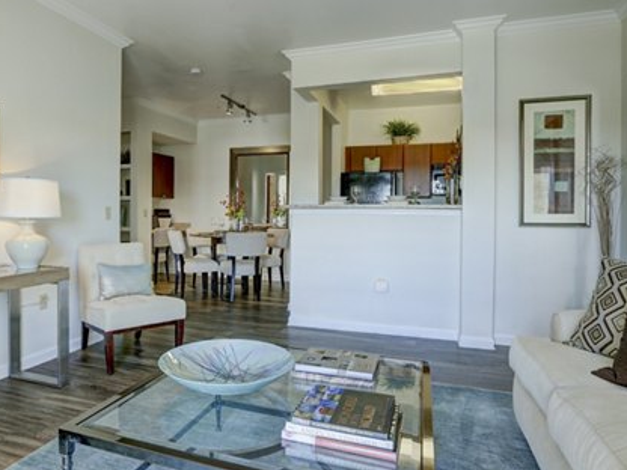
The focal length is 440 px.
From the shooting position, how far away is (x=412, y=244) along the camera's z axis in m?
4.15

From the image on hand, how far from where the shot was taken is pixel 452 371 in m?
3.31

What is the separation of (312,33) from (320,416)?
3.40 m

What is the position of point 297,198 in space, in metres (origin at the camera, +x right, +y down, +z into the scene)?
(-0.19, -0.42, 4.97)

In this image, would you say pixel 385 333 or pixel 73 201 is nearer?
pixel 73 201

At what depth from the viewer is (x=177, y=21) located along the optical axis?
3.51 m

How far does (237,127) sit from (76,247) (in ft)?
14.8

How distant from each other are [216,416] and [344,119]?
224 inches

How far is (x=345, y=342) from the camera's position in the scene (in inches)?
153

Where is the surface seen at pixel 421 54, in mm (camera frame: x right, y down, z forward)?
(955, -1628, 4033)

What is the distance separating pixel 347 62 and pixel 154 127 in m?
3.53

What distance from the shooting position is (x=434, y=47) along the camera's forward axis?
4.00 meters

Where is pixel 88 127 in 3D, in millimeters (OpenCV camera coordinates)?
(-1921, -919, 3527)

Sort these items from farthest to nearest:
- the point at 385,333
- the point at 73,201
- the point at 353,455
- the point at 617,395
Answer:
1. the point at 385,333
2. the point at 73,201
3. the point at 617,395
4. the point at 353,455

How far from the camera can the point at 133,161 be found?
6219 millimetres

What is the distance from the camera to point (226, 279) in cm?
658

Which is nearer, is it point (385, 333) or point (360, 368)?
point (360, 368)

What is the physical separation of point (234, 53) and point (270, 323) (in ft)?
9.00

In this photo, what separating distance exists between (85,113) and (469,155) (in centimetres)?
328

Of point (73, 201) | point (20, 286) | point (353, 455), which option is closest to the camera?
point (353, 455)

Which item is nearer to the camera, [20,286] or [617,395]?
[617,395]

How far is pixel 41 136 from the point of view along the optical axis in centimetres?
306

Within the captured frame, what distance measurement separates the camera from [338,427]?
53.3 inches
